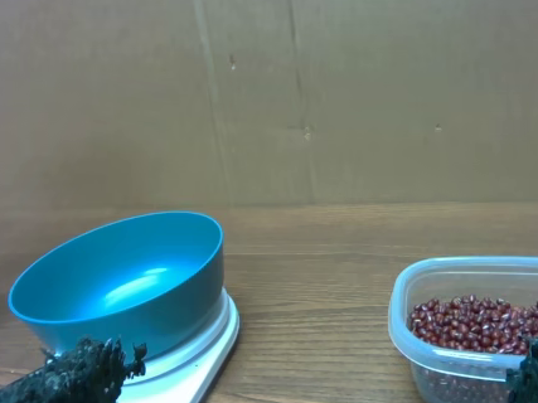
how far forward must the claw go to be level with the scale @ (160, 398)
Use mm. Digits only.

147

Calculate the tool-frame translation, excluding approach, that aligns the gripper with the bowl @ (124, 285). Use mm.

202 left and 161 down

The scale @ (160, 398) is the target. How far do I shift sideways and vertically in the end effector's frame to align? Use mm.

123 left and 179 down

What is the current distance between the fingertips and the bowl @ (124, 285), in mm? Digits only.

372

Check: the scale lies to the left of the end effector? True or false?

True.

